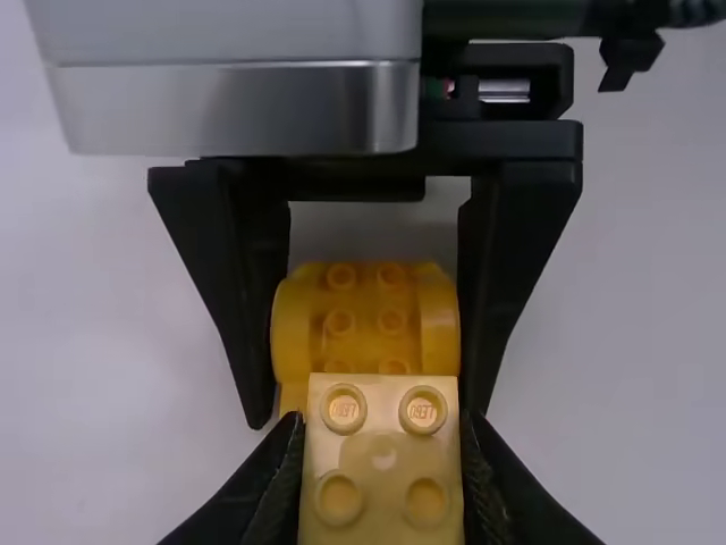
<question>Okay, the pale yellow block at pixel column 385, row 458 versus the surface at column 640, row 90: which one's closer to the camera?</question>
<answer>Going with the pale yellow block at pixel column 385, row 458.</answer>
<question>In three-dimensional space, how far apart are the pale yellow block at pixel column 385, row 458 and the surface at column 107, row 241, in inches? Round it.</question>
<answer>Somewhere around 6 in.</answer>
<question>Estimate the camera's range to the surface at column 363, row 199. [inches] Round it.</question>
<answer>6 in or so.</answer>
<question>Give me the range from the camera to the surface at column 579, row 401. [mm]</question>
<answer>The depth is 145 mm.</answer>
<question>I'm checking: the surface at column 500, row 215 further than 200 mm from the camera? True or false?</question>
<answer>False</answer>
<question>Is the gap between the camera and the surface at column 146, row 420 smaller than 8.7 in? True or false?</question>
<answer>True</answer>
